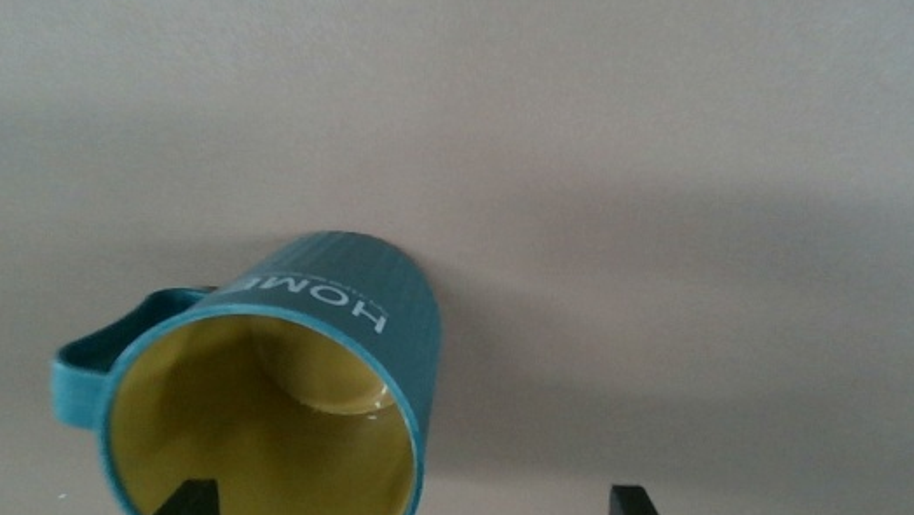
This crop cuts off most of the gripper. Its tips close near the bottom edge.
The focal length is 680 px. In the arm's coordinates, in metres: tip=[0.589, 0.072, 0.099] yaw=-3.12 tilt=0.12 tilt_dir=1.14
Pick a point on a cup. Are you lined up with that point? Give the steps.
Cup: pixel (279, 383)
Going straight down, the gripper lands at: (423, 481)
Offset right in the image ≈ -0.067 m
Offset up in the image ≈ -0.015 m (as if seen from straight overhead; perspective puts the point's pixel above the landing spot)
Image right, in the arm's axes = (cos(yaw), sin(yaw)) = (cos(-3.12), sin(-3.12)) = (-1.000, -0.022)
Image up, in the arm's axes = (-sin(yaw), cos(yaw)) = (0.022, -1.000)
Move = offset right * image right + offset up * image up = -0.067 * (-1.000, -0.022) + (-0.015) * (0.022, -1.000) = (0.067, 0.016) m
New position = tip + move = (0.589, 0.072) + (0.067, 0.016) = (0.656, 0.088) m
Length of the move = sqrt(0.067^2 + 0.016^2) = 0.069 m
Lined up (within 0.02 m)? 0.069 >= 0.02, so no
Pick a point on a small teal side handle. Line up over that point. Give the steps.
Small teal side handle: pixel (82, 363)
Going straight down, the gripper lands at: (423, 481)
Offset right in the image ≈ -0.100 m
Offset up in the image ≈ 0.022 m
Image right, in the arm's axes = (cos(yaw), sin(yaw)) = (cos(-3.12), sin(-3.12)) = (-1.000, -0.022)
Image up, in the arm's axes = (-sin(yaw), cos(yaw)) = (0.022, -1.000)
Move = offset right * image right + offset up * image up = -0.100 * (-1.000, -0.022) + 0.022 * (0.022, -1.000) = (0.100, -0.020) m
New position = tip + move = (0.589, 0.072) + (0.100, -0.020) = (0.689, 0.052) m
Length of the move = sqrt(0.100^2 + (-0.020)^2) = 0.102 m
Lined up before moving (within 0.02 m)? 0.102 >= 0.02, so no
